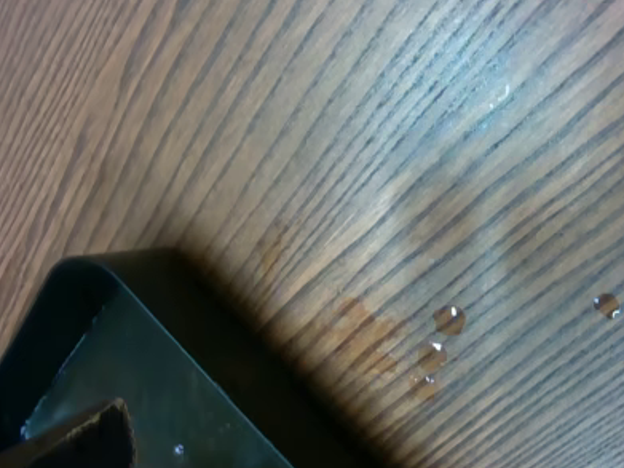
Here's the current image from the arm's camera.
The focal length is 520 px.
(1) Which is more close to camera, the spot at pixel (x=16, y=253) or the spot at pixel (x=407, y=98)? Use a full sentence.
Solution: Comparing how far the spot at pixel (x=16, y=253) and the spot at pixel (x=407, y=98) are from the camera, the nearer is the spot at pixel (x=407, y=98).
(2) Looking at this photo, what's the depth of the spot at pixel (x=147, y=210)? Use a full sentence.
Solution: The distance between the lens and the spot at pixel (x=147, y=210) is 9.5 inches.
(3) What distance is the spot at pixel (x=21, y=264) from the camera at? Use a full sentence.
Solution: The spot at pixel (x=21, y=264) lies at roughly 11.3 inches from the camera.
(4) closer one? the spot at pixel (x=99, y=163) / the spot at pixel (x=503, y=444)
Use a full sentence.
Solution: Of the spot at pixel (x=99, y=163) and the spot at pixel (x=503, y=444), the lower depth value goes to the spot at pixel (x=503, y=444).
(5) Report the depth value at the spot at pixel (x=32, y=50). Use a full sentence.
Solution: The image puts the spot at pixel (x=32, y=50) at a depth of 9.8 inches.
